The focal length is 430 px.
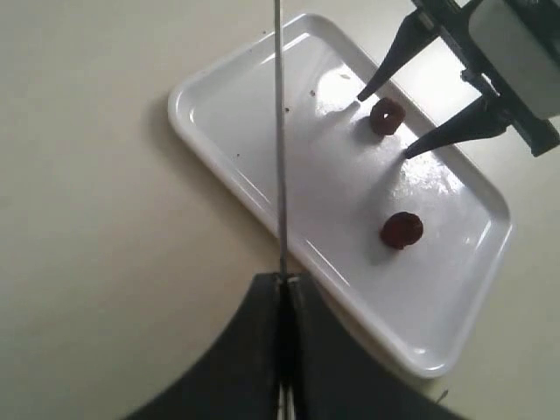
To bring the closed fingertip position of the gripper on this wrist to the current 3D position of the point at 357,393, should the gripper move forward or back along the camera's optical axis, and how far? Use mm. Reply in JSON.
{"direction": "back", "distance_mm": 55}

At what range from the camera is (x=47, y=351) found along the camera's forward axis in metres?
0.20

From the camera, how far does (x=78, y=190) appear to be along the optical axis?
0.24m

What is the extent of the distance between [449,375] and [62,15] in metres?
0.35

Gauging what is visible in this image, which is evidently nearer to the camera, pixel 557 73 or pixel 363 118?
pixel 557 73

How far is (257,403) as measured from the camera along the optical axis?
62 millimetres

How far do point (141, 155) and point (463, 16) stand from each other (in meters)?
0.20

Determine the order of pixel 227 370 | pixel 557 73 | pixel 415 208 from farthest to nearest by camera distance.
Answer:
pixel 415 208, pixel 557 73, pixel 227 370

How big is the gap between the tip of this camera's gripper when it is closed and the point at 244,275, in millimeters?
144

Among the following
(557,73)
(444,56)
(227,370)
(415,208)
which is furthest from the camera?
(444,56)

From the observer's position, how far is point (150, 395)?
0.21 meters

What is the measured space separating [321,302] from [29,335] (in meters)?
0.17

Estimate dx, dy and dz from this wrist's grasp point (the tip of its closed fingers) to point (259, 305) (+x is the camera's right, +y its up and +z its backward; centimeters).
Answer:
(-0.6, 0.6, 2.4)

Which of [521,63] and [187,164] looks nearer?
[521,63]

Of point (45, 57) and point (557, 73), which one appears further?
point (45, 57)

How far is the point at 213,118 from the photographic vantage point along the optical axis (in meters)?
0.29

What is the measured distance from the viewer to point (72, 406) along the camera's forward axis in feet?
0.66

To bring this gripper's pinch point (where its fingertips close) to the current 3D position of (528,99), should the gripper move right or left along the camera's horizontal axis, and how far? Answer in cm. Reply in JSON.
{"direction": "right", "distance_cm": 12.9}

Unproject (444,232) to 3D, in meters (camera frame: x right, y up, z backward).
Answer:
(0.132, -0.033, -0.344)

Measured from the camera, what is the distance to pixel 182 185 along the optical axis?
0.877 ft

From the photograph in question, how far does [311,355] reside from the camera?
0.08 m

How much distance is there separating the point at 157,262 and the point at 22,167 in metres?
0.09

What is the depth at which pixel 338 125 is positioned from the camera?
0.34m

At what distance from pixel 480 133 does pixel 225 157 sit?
16.8cm

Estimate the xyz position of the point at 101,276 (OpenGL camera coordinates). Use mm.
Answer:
(-93, -45, -227)

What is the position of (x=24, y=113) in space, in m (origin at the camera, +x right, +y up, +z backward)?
(-0.143, 0.043, -0.245)

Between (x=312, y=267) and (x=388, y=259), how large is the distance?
0.219 ft
